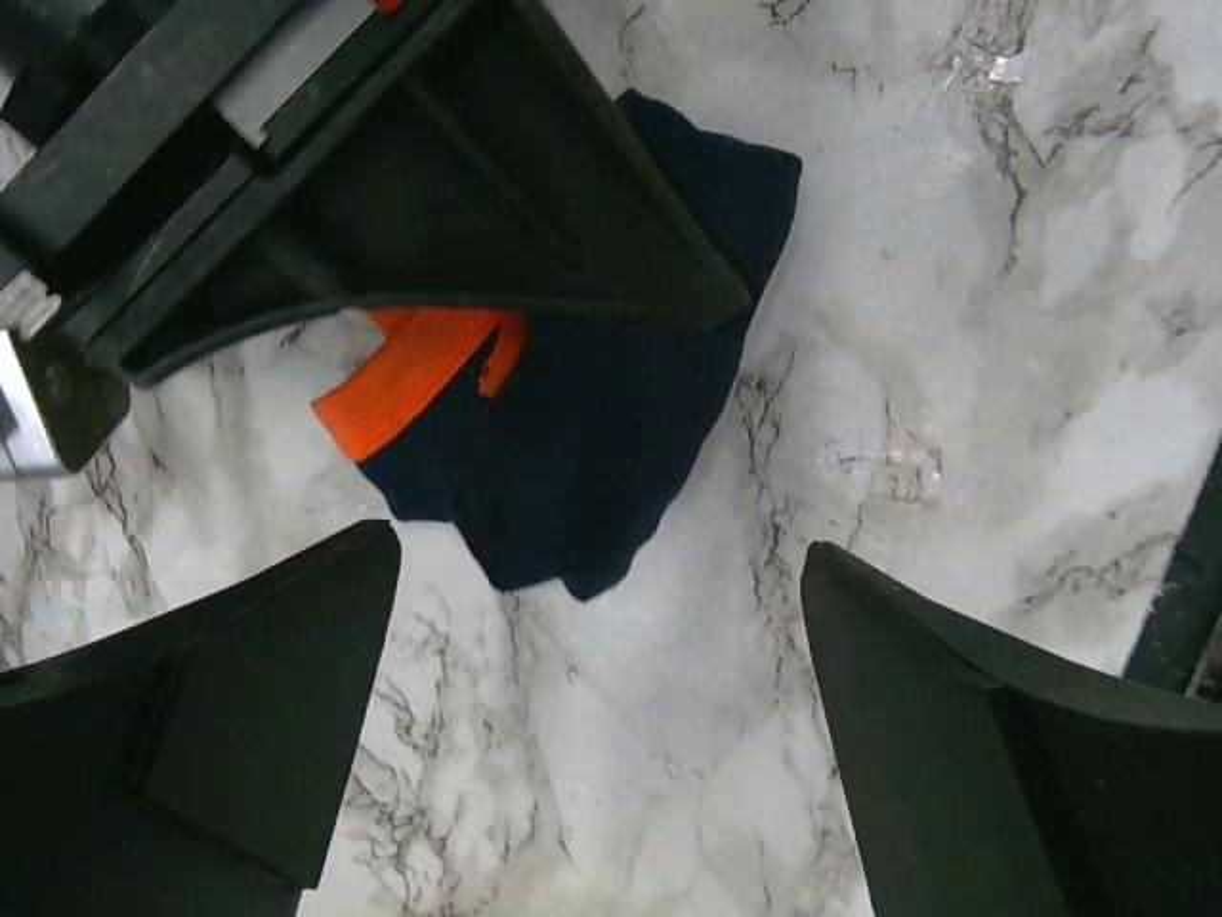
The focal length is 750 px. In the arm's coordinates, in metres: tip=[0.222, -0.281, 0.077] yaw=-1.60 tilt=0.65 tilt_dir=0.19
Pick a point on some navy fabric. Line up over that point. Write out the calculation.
Navy fabric: at (558, 472)
Where the gripper would land: (611, 513)
Gap right in the image ≈ -0.013 m
Gap up in the image ≈ 0.010 m
Image right, in the arm's axes = (cos(yaw), sin(yaw)) = (cos(-1.60), sin(-1.60)) = (-0.029, -1.000)
Image up, in the arm's axes = (-sin(yaw), cos(yaw)) = (1.000, -0.029)
Move = gap right × image right + gap up × image up = -0.013 × (-0.029, -1.000) + 0.010 × (1.000, -0.029) = (0.010, 0.013) m
Goal = tip + move = (0.222, -0.281) + (0.010, 0.013) = (0.232, -0.268) m
Distance to move = √(0.010² + 0.013²) = 0.016 m
Lined up before moving (within 0.02 m)? 0.016 < 0.02, so yes
